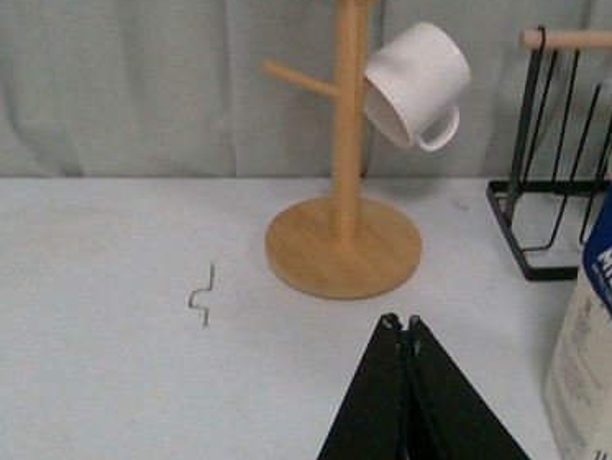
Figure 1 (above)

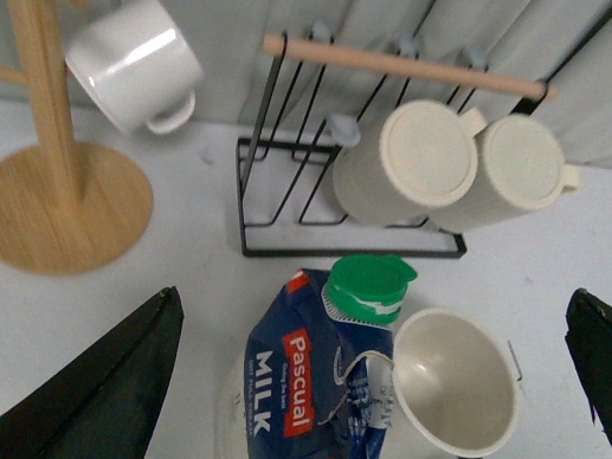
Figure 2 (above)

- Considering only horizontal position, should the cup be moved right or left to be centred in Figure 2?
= right
